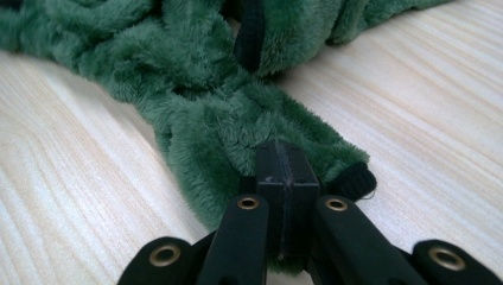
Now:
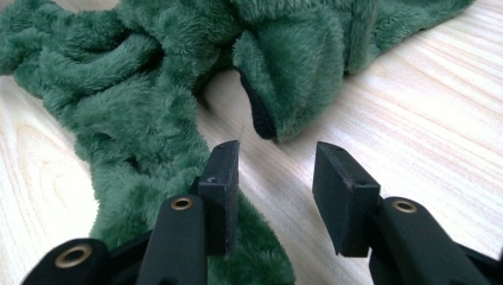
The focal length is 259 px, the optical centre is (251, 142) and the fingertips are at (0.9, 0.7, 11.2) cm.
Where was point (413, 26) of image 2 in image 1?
[405, 3]
